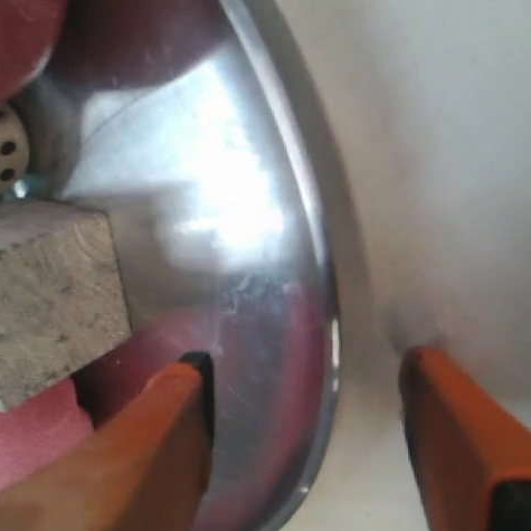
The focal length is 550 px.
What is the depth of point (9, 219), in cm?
17.2
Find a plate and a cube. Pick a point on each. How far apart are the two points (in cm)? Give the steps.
Plate: at (206, 211), depth ≈ 15.1 cm
Cube: at (34, 291), depth ≈ 15.9 cm
Offset in the image plane ≈ 5.5 cm
Depth offset = 15.9 - 15.1 = 0.8 cm
Straight-line distance = sqrt(offset in the image plane^2 + depth offset^2) = sqrt(5.5^2 + 0.8^2) = 5.6 cm
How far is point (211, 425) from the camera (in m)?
0.115
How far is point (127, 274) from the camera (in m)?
0.181
